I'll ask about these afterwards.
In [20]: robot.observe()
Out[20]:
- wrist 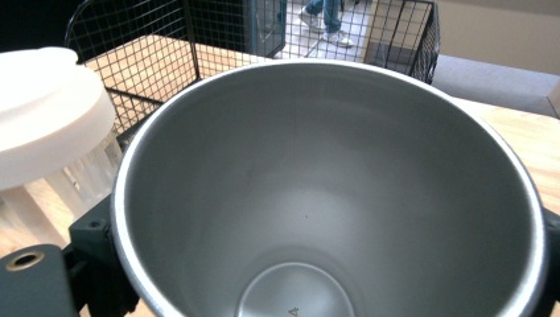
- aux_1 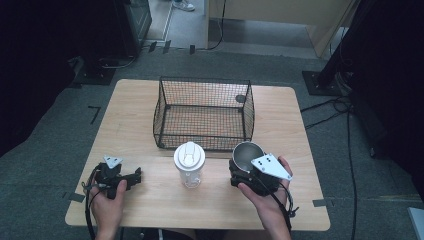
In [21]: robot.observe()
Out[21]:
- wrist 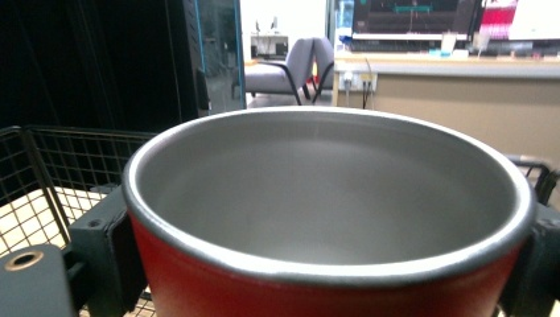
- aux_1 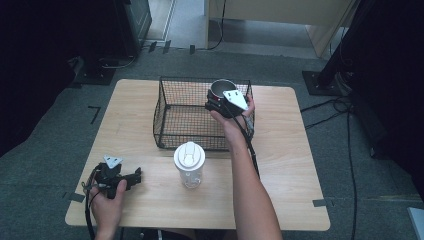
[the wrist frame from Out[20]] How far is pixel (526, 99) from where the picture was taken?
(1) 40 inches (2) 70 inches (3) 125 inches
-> (2)
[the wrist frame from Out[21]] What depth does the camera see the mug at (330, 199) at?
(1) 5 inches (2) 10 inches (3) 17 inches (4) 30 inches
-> (1)
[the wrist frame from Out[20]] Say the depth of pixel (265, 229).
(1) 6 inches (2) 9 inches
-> (1)
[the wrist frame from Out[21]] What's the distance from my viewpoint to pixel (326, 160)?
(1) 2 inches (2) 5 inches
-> (2)
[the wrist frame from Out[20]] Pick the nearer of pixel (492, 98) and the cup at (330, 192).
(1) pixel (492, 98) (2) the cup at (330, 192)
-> (2)
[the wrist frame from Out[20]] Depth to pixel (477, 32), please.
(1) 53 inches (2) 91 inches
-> (1)
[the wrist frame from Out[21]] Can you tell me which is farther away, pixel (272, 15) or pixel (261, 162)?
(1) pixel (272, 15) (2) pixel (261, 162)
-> (1)
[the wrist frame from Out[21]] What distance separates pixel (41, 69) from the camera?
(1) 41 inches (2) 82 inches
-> (1)
